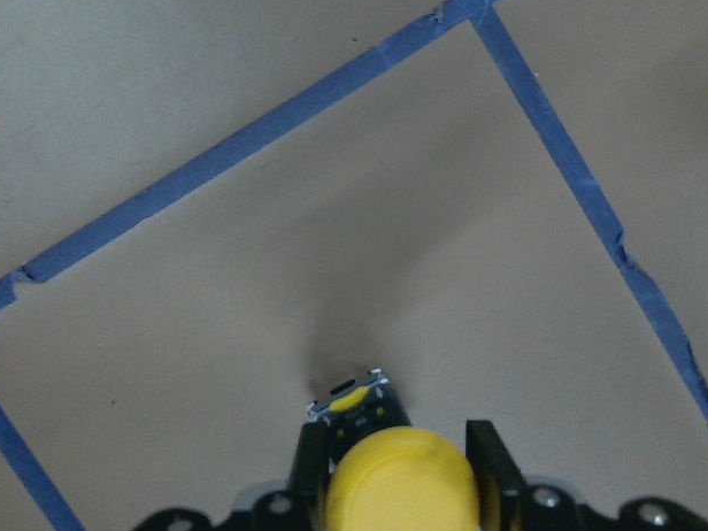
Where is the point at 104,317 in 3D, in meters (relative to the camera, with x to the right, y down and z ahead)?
(-0.097, 0.020, 0.208)

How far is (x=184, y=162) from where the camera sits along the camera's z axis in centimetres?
20.4

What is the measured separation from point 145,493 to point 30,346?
0.242 feet

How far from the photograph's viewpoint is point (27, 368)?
21.0 cm

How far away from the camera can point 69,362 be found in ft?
0.688

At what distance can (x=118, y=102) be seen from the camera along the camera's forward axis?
202 millimetres

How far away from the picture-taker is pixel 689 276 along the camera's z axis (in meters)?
0.207

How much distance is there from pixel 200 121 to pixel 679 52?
0.601 ft

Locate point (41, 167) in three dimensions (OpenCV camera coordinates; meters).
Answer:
(-0.119, -0.038, 0.204)

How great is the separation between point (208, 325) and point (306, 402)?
0.049 meters

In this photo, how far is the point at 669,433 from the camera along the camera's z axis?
21.2cm

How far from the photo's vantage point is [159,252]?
20.7 cm

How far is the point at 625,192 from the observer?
8.04 inches

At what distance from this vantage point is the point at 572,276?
0.207 meters

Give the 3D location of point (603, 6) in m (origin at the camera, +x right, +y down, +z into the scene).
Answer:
(0.094, -0.097, 0.199)

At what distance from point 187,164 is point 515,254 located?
13.0cm

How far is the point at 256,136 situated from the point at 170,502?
5.89 inches

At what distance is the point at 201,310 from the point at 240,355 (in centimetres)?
2.3
